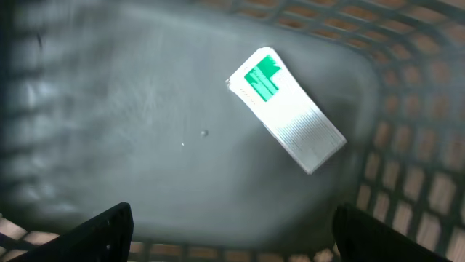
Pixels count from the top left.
What is the depth value of the white-and-green box?
Roughly 22.5 centimetres
What is the depth value of the basket?
Roughly 22.4 centimetres
What width must the gripper clear to close on the white-and-green box?
Roughly 5.0 centimetres
How long is it, the white-and-green box?
Roughly 12.9 centimetres
How distant is the white-and-green box at (x=286, y=109) from the basket at (x=109, y=109)?
Roughly 16.9 centimetres
